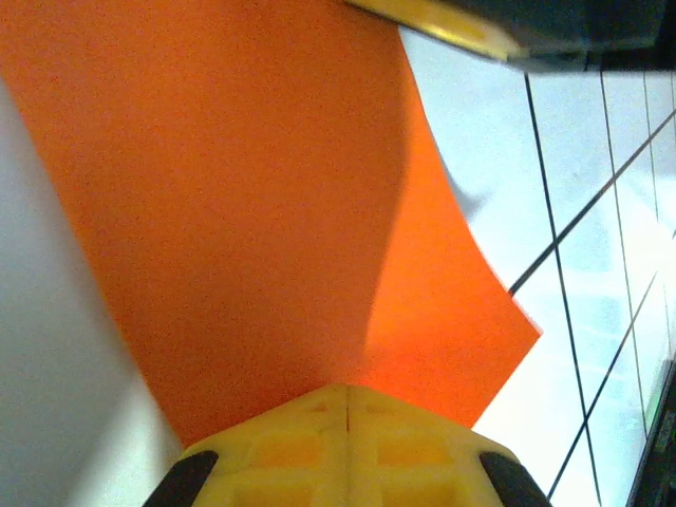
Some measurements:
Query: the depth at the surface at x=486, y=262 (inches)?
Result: around 5.6 inches
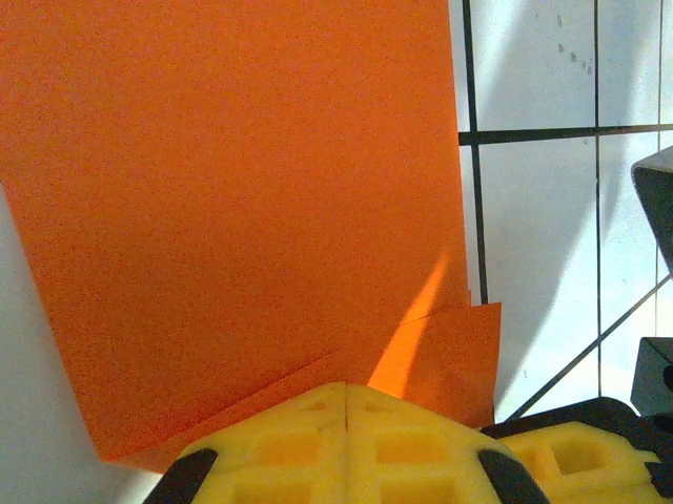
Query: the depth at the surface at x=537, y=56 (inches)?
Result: around 5.8 inches
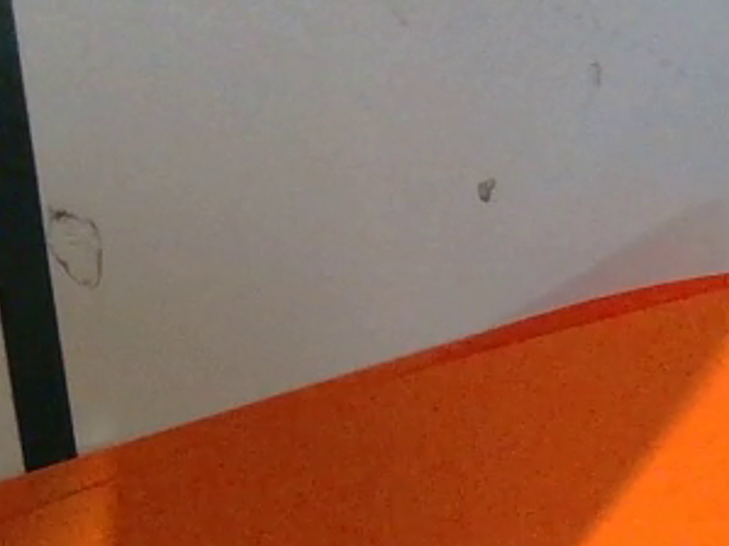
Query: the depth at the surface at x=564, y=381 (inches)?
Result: around 3.9 inches
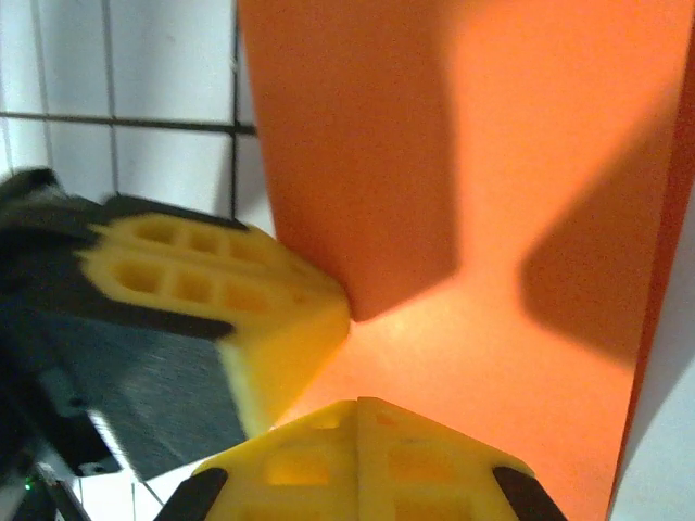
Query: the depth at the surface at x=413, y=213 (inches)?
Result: around 4.1 inches
